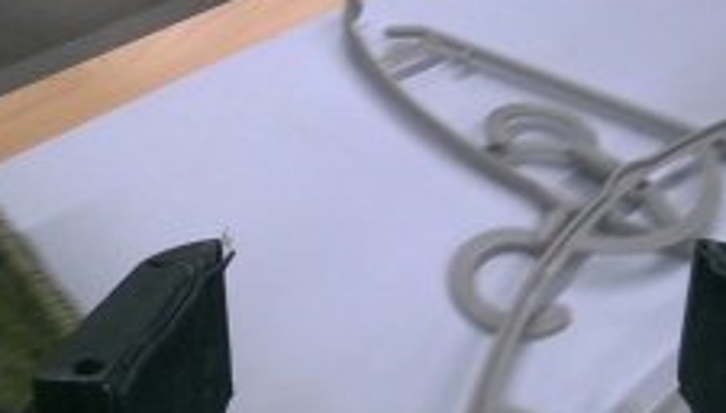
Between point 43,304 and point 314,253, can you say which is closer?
point 43,304

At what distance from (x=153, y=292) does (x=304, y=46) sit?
0.421 meters

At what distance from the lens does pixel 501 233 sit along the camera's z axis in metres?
0.354

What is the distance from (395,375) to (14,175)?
0.249 meters

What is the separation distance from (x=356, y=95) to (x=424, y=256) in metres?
0.141

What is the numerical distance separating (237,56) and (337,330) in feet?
0.777

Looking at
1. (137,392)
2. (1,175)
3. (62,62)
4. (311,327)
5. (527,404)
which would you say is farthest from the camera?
(62,62)

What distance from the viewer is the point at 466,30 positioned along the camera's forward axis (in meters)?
0.500

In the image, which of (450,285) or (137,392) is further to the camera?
(450,285)

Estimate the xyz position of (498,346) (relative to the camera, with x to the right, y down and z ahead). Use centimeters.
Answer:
(5.9, 6.1, 29.8)

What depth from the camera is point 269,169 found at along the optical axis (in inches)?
15.70

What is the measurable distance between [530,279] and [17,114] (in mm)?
351

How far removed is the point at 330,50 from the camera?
0.485 metres

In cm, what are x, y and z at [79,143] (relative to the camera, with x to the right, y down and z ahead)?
(-16.7, -3.7, 41.8)

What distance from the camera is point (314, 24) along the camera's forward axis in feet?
1.665

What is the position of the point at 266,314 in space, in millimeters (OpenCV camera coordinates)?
(-45, 51, 327)

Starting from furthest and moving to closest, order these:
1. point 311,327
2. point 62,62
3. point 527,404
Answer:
point 62,62 → point 311,327 → point 527,404

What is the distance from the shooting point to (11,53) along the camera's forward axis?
155.3 cm

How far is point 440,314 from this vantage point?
0.325 meters

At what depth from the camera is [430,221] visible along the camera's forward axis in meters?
0.368

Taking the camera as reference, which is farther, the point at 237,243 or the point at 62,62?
the point at 62,62

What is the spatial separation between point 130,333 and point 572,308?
0.283 m

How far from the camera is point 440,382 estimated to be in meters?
0.299
